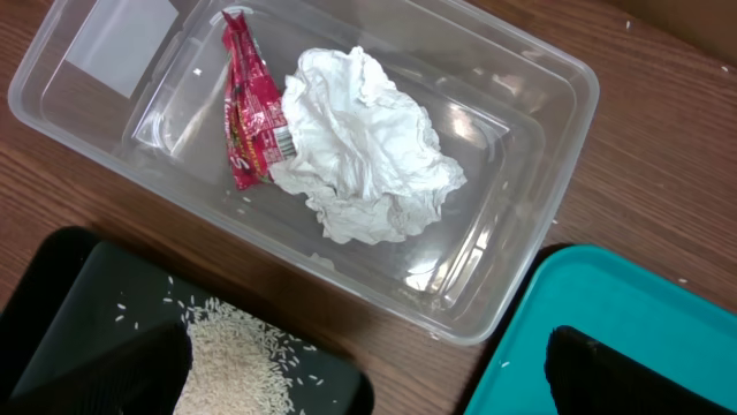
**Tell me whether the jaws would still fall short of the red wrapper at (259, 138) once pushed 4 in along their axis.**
Yes.

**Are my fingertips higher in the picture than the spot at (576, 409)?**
Yes.

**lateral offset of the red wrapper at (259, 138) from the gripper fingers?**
0.09 m to the left.

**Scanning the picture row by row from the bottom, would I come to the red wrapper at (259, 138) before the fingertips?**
No.

